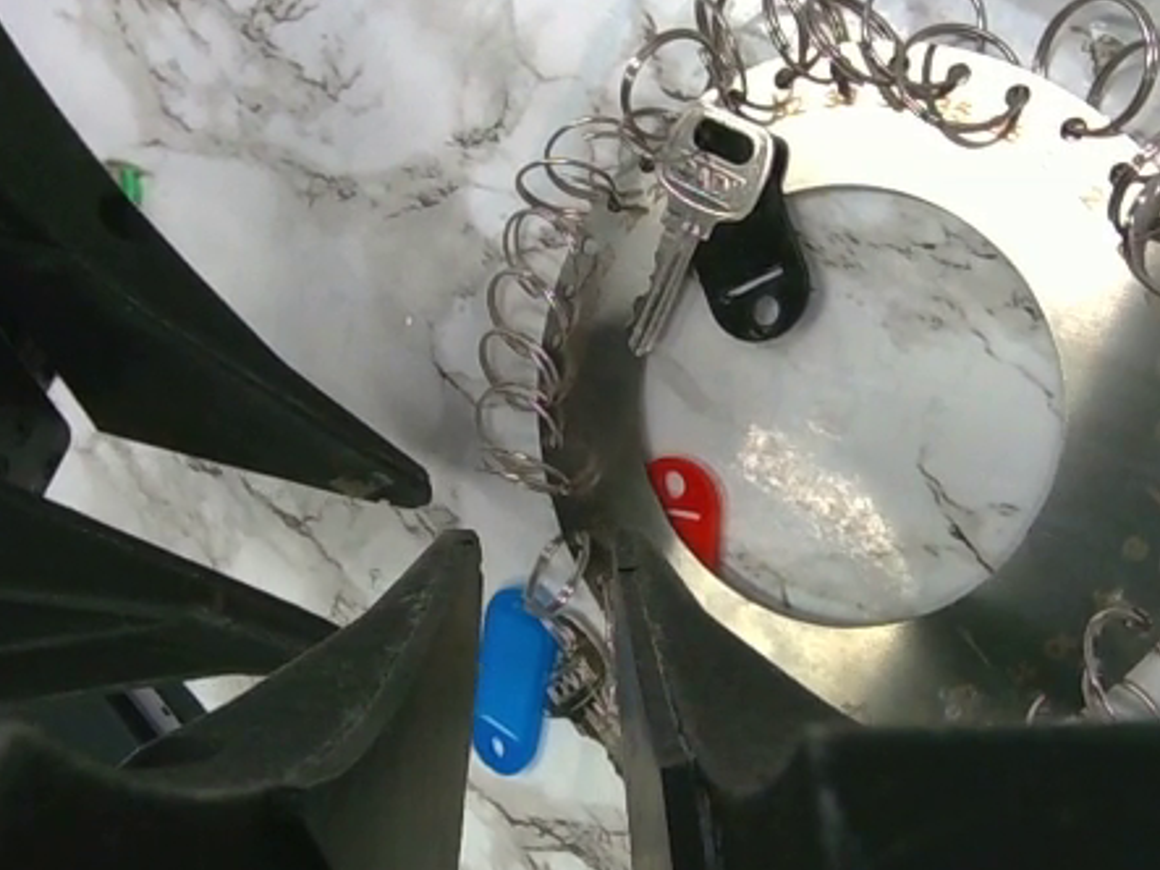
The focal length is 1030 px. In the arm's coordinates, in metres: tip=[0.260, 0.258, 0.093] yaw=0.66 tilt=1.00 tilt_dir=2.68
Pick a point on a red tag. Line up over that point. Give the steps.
Red tag: at (687, 488)
Spot straight below the gripper: (770, 506)
Offset right in the image ≈ -0.019 m
Offset up in the image ≈ 0.003 m
Image right, in the arm's axes = (cos(yaw), sin(yaw)) = (cos(0.66), sin(0.66)) = (0.790, 0.613)
Image up, in the arm's axes = (-sin(yaw), cos(yaw)) = (-0.613, 0.790)
Move = offset right × image right + offset up × image up = -0.019 × (0.790, 0.613) + 0.003 × (-0.613, 0.790) = (-0.017, -0.009) m
Goal = tip + move = (0.260, 0.258) + (-0.017, -0.009) = (0.243, 0.249) m
Length of the move = √((-0.017)² + (-0.009)²) = 0.019 m
Lined up to begin with (within 0.02 m)? 0.019 < 0.02, so yes
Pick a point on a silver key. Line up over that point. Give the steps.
Silver key: at (716, 161)
Spot straight below the gripper: (770, 506)
Offset right in the image ≈ -0.008 m
Offset up in the image ≈ 0.071 m
Image right, in the arm's axes = (cos(yaw), sin(yaw)) = (cos(0.66), sin(0.66)) = (0.790, 0.613)
Image up, in the arm's axes = (-sin(yaw), cos(yaw)) = (-0.613, 0.790)
Move = offset right × image right + offset up × image up = -0.008 × (0.790, 0.613) + 0.071 × (-0.613, 0.790) = (-0.050, 0.051) m
Goal = tip + move = (0.260, 0.258) + (-0.050, 0.051) = (0.210, 0.309) m
Length of the move = √((-0.050)² + 0.051²) = 0.071 m
Lined up to begin with (within 0.02 m)? 0.071 ≥ 0.02, so no
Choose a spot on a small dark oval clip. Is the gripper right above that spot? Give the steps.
Small dark oval clip: at (750, 265)
Spot straight below the gripper: (770, 506)
Offset right in the image ≈ 0.000 m
Offset up in the image ≈ 0.048 m
Image right, in the arm's axes = (cos(yaw), sin(yaw)) = (cos(0.66), sin(0.66)) = (0.790, 0.613)
Image up, in the arm's axes = (-sin(yaw), cos(yaw)) = (-0.613, 0.790)
Move = offset right × image right + offset up × image up = 0.000 × (0.790, 0.613) + 0.048 × (-0.613, 0.790) = (-0.029, 0.038) m
Goal = tip + move = (0.260, 0.258) + (-0.029, 0.038) = (0.231, 0.296) m
Length of the move = √((-0.029)² + 0.038²) = 0.048 m
Lined up (within 0.02 m)? 0.048 ≥ 0.02, so no
